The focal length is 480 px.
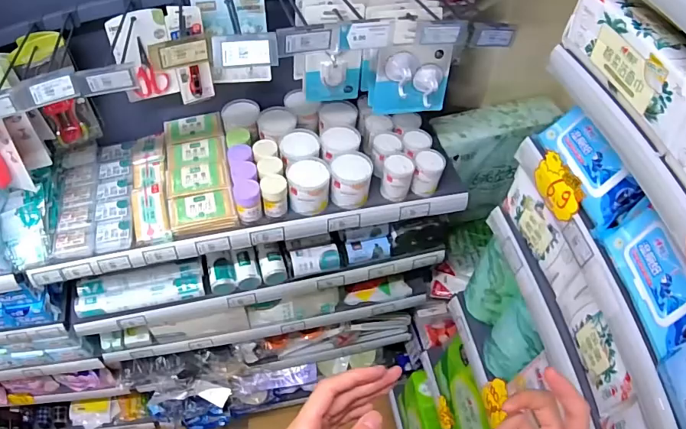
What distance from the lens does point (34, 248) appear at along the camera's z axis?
74.7 cm

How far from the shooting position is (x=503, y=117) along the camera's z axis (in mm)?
1042

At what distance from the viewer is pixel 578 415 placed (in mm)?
299

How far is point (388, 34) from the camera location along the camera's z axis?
0.615 metres

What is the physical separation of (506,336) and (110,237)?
2.606 ft

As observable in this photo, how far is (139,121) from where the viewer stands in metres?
0.891

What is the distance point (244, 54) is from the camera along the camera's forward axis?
563 millimetres

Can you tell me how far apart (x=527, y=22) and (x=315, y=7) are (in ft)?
1.588

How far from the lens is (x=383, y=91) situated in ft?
2.526

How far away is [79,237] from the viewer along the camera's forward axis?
30.56 inches

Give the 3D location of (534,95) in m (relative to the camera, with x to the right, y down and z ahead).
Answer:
(0.476, -0.298, 1.082)

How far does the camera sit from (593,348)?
605 millimetres

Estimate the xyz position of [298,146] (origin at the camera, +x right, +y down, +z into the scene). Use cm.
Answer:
(-8.2, -12.9, 88.4)

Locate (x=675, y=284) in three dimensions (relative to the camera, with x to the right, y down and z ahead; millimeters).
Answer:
(400, 72, 458)

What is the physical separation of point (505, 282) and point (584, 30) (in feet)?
1.799
